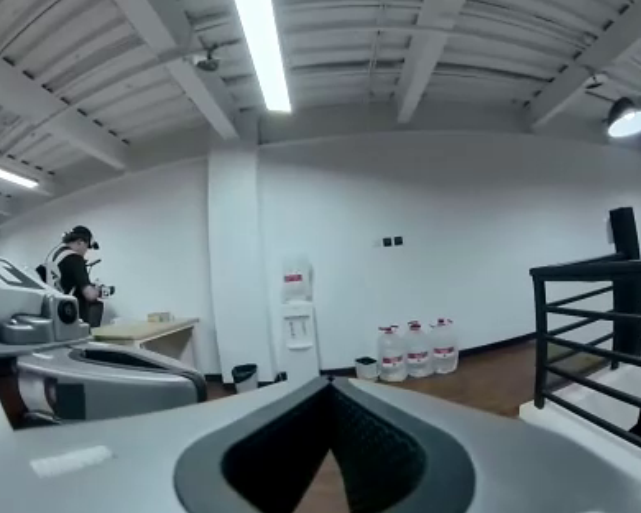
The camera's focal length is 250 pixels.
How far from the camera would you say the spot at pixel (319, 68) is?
About 203.7 centimetres

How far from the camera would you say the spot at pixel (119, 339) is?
About 165.7 centimetres

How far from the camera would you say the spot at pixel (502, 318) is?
About 244.2 centimetres

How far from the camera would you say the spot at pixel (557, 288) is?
About 238.0 centimetres

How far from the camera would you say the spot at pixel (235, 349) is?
About 244.2 centimetres

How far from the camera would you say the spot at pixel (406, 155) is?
About 259.3 centimetres

